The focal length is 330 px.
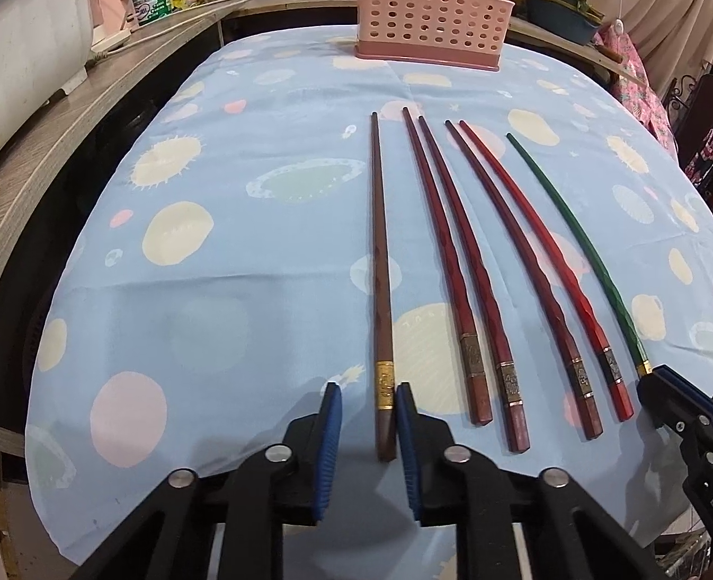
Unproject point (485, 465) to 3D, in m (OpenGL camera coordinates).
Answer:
(0.031, -0.042, -0.066)

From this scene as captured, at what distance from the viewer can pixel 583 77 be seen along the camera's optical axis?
15.80 inches

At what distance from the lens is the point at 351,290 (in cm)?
15.1

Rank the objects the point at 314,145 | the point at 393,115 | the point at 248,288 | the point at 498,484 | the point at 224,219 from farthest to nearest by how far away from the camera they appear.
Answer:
the point at 393,115, the point at 314,145, the point at 224,219, the point at 248,288, the point at 498,484

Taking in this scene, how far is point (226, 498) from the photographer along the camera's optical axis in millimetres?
62

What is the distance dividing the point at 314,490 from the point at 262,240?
0.130 m

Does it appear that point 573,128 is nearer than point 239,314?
No

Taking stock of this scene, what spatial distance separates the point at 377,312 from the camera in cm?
14.4

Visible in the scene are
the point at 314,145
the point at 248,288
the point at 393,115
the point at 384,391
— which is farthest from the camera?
the point at 393,115

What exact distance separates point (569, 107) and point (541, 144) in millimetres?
146

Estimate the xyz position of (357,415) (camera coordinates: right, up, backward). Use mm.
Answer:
(0, -49, -121)

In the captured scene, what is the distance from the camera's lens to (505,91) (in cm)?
27.9

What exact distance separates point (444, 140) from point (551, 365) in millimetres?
172

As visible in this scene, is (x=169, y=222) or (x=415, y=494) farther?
(x=169, y=222)

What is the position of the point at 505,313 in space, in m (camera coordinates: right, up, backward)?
(0.072, -0.011, -0.145)

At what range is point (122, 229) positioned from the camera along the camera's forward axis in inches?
6.81

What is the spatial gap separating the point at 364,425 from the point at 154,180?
0.217m

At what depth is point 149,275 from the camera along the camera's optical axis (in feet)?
0.507

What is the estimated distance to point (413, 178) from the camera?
19.2 cm

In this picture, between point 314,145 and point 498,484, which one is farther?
point 314,145

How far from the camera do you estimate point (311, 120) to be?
0.750ft

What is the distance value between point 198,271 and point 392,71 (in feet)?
0.927

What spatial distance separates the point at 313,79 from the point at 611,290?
12.23 inches
